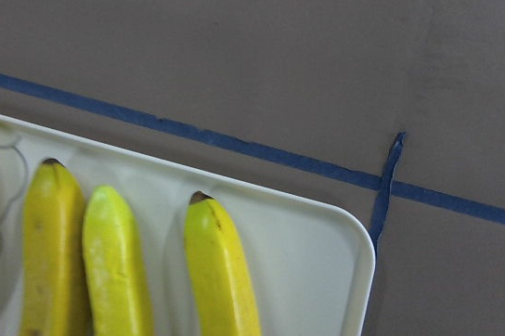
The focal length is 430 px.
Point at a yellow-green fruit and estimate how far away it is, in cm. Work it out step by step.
Pixel: (217, 266)
Edge pixels: (188, 272), (245, 260)
Span in pixels = √((245 - 188)² + (272 - 260)²) = 58 px
Physical span ≈ 3.4 cm
Distance = focal length × physical span / span in pixels = 430 × 3.4 / 58 = 25.2 cm
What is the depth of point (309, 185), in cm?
29.7
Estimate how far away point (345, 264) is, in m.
0.285
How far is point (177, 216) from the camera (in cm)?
30.0
